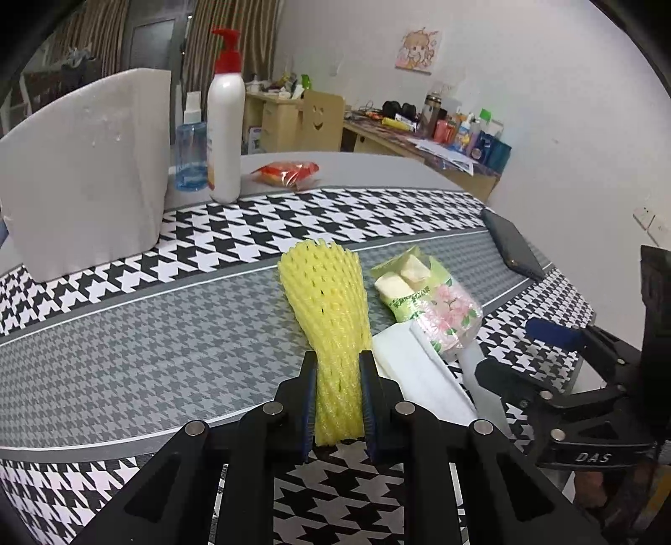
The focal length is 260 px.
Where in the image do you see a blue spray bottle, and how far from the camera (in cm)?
(191, 146), 23.6 cm

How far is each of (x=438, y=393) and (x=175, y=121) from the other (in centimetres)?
393.5

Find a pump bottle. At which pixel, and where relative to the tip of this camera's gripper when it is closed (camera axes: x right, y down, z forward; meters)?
(227, 121), offset (-0.106, -0.199, 0.061)

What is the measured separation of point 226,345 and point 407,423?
0.388 feet

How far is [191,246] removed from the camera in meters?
0.202

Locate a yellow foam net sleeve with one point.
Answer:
(325,293)

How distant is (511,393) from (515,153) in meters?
1.167

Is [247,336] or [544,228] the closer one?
[247,336]

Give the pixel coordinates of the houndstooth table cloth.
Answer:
(147,336)

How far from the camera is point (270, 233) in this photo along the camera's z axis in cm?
23.4

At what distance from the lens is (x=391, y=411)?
0.255ft

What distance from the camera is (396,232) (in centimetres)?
27.8

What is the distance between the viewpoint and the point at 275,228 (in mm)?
241

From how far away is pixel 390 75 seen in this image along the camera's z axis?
1.167m

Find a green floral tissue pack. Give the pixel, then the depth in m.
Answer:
(428, 297), 0.167 m

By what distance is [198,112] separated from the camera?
8.39 inches

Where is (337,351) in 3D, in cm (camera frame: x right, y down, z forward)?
(0.0, 2.5, 10.9)

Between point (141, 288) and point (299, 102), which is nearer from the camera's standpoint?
point (141, 288)

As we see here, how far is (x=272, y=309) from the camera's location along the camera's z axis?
0.571 ft

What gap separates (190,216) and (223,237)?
0.201 feet

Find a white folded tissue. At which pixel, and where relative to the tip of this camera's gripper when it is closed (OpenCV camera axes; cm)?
(420,373), offset (4.9, 1.3, 1.1)

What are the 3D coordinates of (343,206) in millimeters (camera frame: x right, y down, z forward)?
(7, -101, 297)

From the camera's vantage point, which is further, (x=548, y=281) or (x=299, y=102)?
(x=299, y=102)
